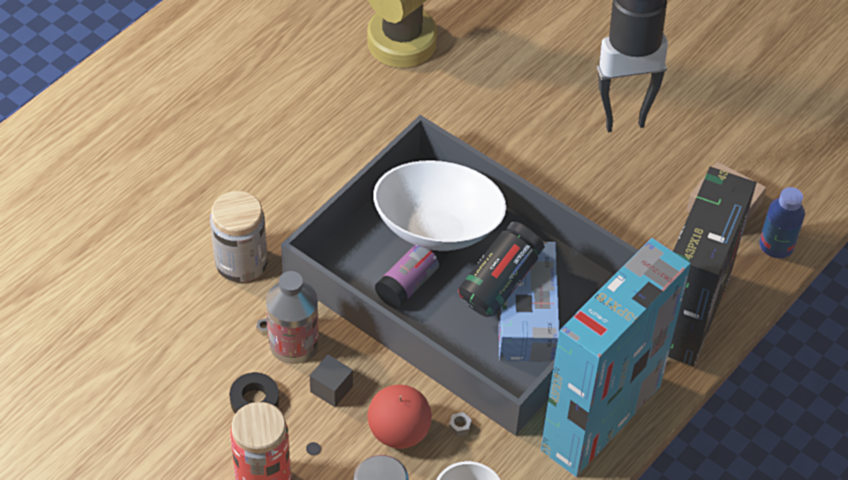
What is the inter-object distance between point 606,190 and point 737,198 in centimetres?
30.8

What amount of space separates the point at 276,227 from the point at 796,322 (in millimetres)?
1288

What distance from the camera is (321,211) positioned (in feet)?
8.055

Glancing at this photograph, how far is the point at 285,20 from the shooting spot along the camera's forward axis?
2.771 metres

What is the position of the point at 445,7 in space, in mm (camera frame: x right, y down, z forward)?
(33, -361, 2798)

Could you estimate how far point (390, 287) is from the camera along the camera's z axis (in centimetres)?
241.5

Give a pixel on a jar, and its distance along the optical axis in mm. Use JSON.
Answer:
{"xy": [260, 443], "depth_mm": 2153}

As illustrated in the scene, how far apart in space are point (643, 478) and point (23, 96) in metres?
1.498

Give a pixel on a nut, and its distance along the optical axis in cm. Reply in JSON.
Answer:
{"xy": [460, 418], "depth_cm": 234.2}

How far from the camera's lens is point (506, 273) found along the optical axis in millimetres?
2372

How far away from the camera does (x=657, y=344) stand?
2.254m

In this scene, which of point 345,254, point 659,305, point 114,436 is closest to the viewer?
point 659,305

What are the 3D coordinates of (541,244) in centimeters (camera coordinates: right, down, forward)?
(15.6, 0.6, 239.7)

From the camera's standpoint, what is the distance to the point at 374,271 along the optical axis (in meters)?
2.486

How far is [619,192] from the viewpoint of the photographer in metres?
2.586

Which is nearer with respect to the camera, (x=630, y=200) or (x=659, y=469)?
(x=630, y=200)

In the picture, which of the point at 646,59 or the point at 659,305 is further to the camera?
the point at 646,59

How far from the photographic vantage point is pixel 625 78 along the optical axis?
2.719 metres

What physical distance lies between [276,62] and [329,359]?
56.9 centimetres
